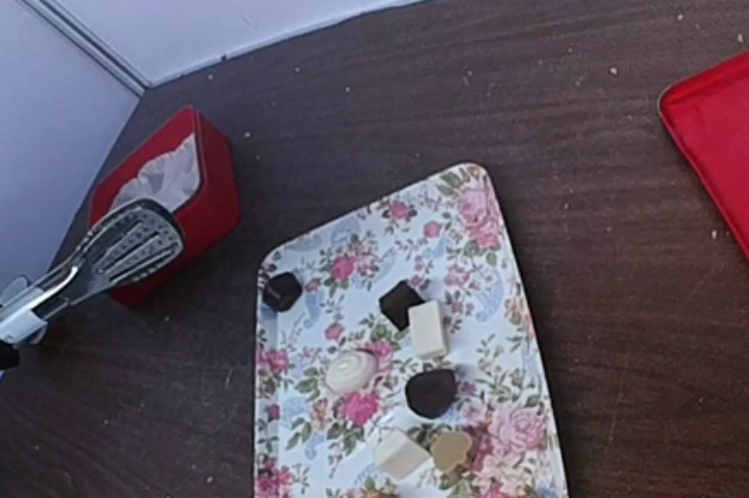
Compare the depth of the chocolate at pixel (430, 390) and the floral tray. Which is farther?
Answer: The floral tray
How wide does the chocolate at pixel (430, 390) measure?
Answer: 32 mm
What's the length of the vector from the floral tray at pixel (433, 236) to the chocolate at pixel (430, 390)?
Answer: 131 mm
